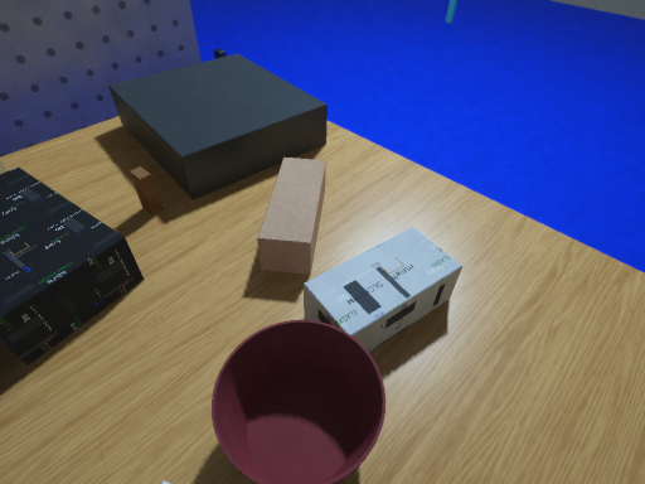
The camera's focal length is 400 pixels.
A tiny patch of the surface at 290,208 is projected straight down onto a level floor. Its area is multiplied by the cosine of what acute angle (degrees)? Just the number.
0
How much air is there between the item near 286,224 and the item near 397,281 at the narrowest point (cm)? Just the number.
4
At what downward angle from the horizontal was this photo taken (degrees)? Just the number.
45
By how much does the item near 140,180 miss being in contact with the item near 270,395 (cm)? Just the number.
24
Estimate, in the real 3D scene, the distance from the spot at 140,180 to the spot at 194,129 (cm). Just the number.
10
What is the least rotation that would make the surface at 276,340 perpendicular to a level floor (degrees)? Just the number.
11
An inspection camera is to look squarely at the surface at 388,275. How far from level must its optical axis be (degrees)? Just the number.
90
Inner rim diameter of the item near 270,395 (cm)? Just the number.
10
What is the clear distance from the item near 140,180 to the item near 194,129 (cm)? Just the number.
3
